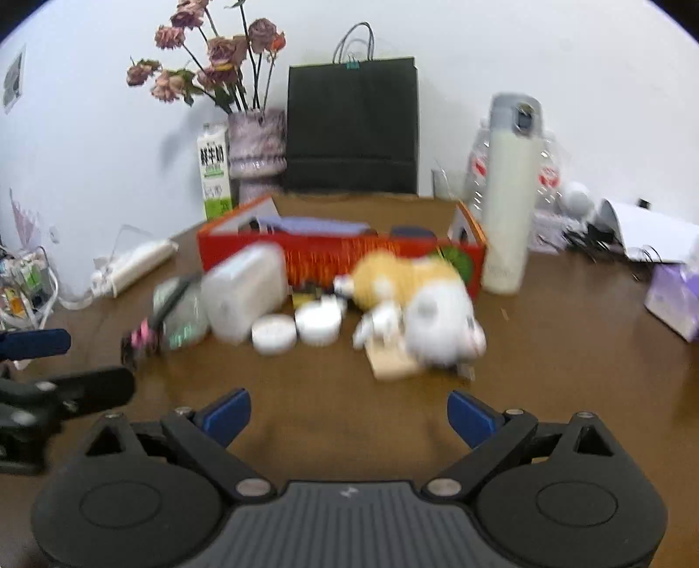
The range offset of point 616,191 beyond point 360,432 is 31.2 cm.
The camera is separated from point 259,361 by 25.9 cm.
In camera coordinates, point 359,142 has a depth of 52.7 cm.
